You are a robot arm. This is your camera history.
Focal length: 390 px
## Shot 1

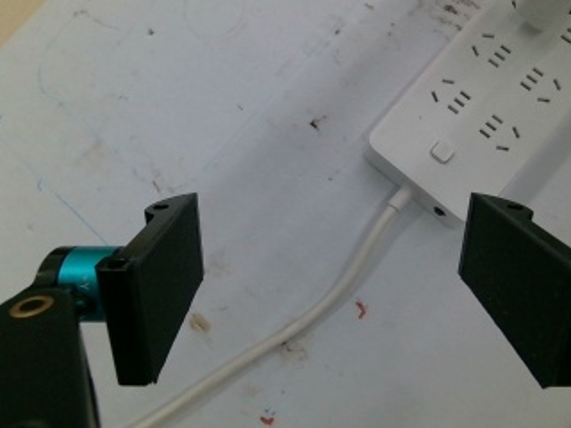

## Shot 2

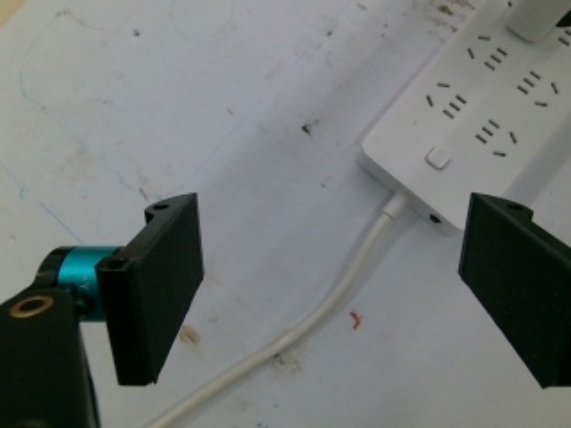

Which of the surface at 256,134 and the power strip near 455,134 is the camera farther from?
surface at 256,134

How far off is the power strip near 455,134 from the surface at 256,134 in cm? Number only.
13.5

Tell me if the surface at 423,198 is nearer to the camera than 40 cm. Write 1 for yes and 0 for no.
1

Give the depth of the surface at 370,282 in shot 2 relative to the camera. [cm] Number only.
25.8

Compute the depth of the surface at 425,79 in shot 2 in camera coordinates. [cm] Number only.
24.4

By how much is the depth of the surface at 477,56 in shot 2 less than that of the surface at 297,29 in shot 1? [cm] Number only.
5.6

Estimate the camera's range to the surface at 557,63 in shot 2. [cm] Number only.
23.6

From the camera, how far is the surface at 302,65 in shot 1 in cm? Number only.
29.3

